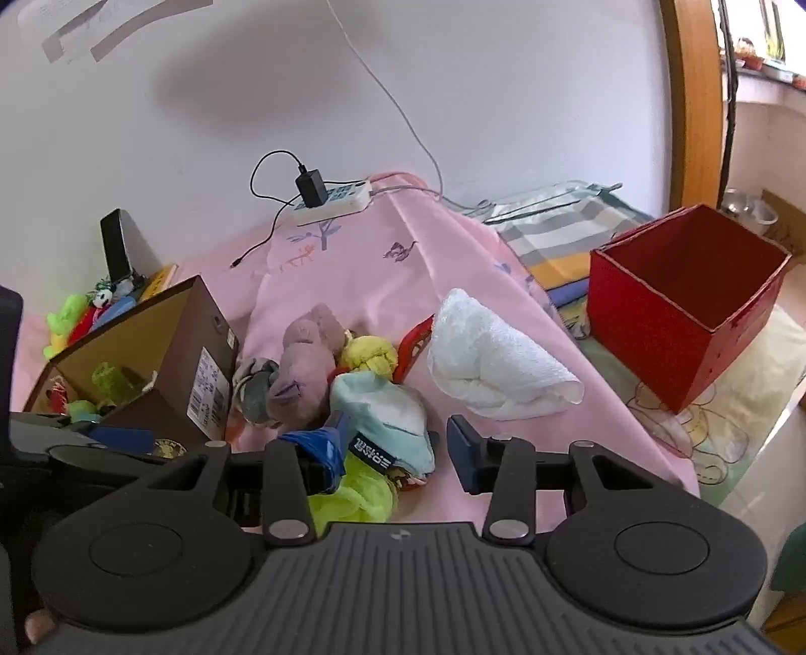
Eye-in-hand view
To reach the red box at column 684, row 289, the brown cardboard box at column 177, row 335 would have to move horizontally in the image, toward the right.
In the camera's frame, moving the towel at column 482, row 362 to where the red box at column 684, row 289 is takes 42.8 cm right, 9.5 cm up and 22.4 cm forward.
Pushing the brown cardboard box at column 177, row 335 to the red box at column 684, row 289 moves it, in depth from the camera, farther
